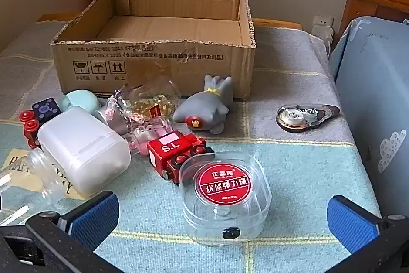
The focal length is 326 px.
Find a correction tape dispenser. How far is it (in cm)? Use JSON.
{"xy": [305, 116], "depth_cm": 39.0}
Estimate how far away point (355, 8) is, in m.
1.048
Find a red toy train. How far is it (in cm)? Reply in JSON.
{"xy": [176, 153], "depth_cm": 30.5}
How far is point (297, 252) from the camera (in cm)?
26.0
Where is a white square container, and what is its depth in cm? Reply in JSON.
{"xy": [83, 149], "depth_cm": 27.7}
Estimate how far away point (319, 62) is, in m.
0.522
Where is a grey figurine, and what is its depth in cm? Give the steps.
Pixel: (207, 105)
Edges: (190, 96), (229, 109)
Apparent span = √((229 - 190)² + (109 - 96)²) = 41 px
True span ≈ 4.6 cm
Depth = focal length · true span / apparent span = 326 · 4.6 / 41 = 36.6 cm
